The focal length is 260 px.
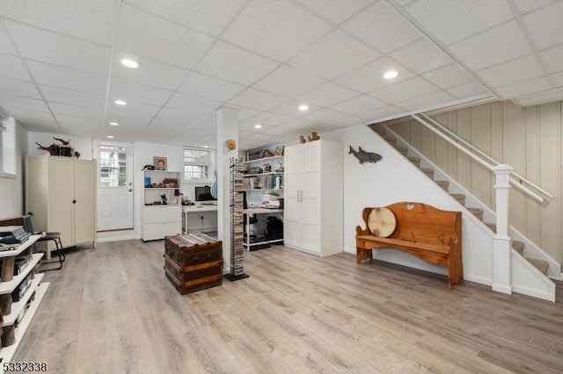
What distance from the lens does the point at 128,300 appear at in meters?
2.93

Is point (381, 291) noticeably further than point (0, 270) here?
Yes

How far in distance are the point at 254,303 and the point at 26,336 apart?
1994 millimetres

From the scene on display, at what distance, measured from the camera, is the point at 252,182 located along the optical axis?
22.9 ft

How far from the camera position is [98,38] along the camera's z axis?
201cm

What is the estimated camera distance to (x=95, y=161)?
17.7ft

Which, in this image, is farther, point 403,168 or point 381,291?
point 403,168

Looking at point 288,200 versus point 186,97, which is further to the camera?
point 288,200

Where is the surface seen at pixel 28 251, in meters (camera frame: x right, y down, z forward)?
(-2.76, 0.71, 2.80)

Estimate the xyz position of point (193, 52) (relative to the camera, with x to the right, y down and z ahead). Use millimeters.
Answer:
(-775, -1184, 2250)

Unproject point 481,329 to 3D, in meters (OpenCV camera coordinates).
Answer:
(1.79, 1.28, 2.30)

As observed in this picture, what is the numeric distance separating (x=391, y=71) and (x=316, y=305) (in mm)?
2591

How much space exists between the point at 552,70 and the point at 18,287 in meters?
5.47

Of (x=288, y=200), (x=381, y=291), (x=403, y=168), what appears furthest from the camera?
(x=288, y=200)

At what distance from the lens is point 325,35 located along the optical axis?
78.9 inches

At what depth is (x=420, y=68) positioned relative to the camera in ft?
8.44

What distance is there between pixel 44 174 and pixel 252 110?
413 centimetres

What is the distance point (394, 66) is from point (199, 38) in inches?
71.9

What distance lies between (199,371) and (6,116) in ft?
16.2

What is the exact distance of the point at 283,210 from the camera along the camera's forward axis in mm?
5637

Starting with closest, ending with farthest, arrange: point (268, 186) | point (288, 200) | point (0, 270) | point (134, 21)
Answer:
point (134, 21) → point (0, 270) → point (288, 200) → point (268, 186)

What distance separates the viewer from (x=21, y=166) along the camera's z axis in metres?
4.64

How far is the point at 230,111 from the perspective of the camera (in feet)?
12.5
